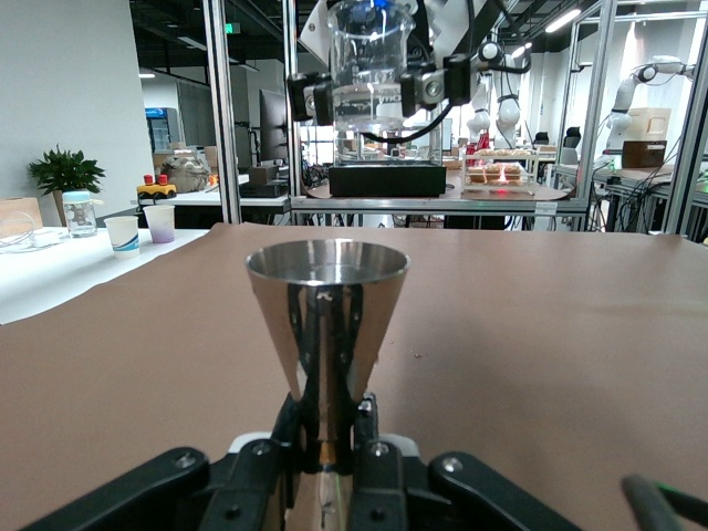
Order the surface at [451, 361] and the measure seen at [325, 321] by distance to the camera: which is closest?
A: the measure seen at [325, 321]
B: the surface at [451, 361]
A: the measure seen at [325, 321]
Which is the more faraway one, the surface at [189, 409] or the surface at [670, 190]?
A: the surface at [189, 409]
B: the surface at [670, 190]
B: the surface at [670, 190]
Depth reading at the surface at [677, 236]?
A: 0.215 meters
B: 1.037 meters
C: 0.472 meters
B: 1.037 meters
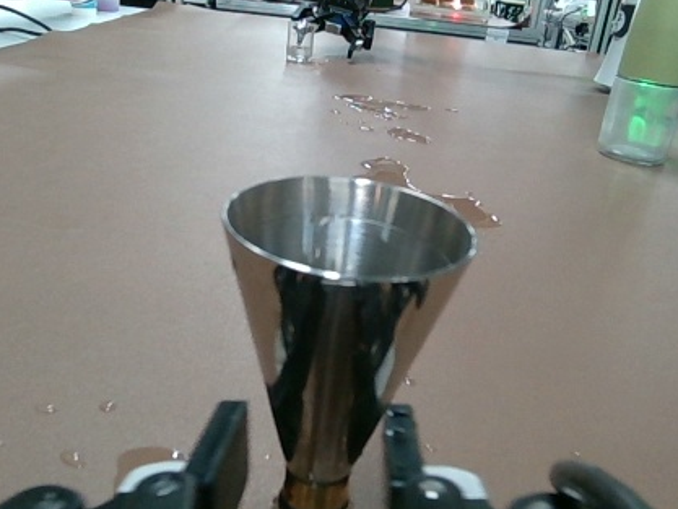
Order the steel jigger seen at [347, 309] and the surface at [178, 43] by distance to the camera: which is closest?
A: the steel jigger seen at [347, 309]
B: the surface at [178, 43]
A: the steel jigger seen at [347, 309]
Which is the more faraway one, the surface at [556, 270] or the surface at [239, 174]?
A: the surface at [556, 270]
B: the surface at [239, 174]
B: the surface at [239, 174]
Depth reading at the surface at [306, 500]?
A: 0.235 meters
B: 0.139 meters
B: 0.139 meters
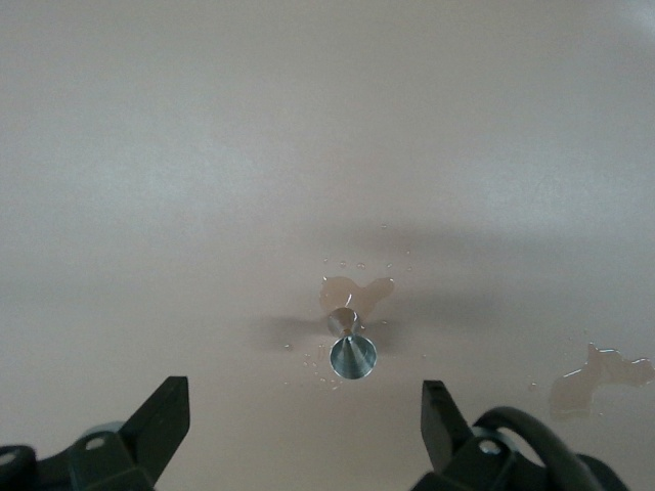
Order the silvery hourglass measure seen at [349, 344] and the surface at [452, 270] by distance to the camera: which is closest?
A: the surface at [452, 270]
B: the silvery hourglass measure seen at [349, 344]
B: the silvery hourglass measure seen at [349, 344]
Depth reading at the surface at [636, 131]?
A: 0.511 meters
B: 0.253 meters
A: 0.511 meters
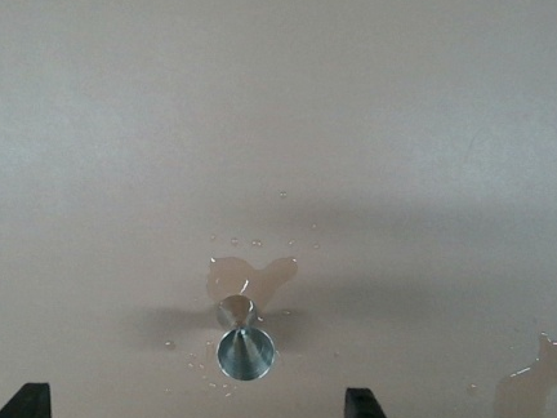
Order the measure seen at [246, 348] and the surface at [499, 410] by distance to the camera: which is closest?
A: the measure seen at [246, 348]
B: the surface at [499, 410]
A: the measure seen at [246, 348]
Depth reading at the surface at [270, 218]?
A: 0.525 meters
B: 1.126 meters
A: 0.525 meters
